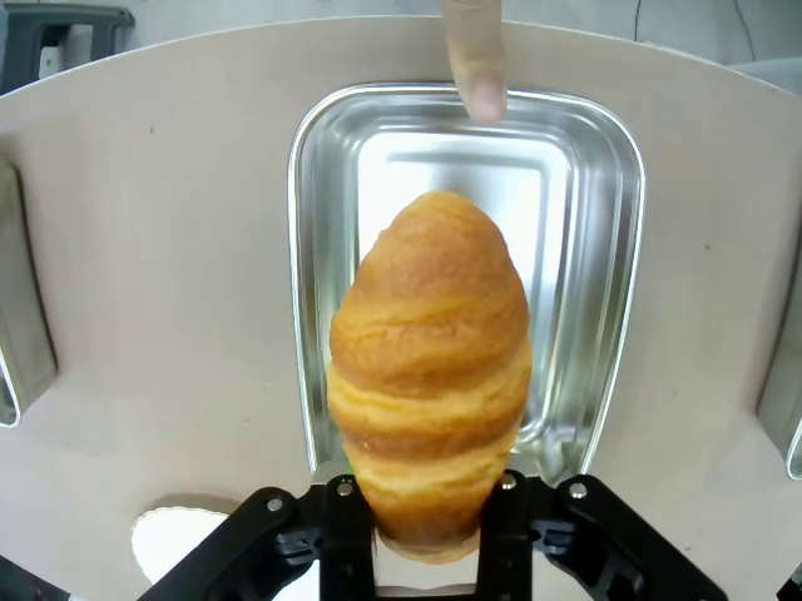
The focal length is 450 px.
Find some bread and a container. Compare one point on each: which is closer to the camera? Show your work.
Bread: pixel (430, 369), depth ≈ 9.0 cm
Container: pixel (555, 172), depth ≈ 19.1 cm
Depths: 9.0 < 19.1
Closer: bread
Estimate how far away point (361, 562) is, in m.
0.082
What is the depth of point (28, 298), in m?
0.227
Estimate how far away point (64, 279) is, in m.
0.237
